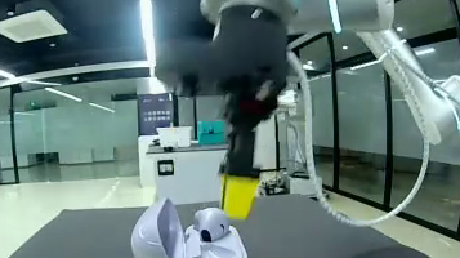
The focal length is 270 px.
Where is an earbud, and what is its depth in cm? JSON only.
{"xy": [211, 221], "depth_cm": 11.1}
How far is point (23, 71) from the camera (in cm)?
371.0
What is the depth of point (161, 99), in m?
3.907
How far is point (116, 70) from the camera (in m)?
4.367
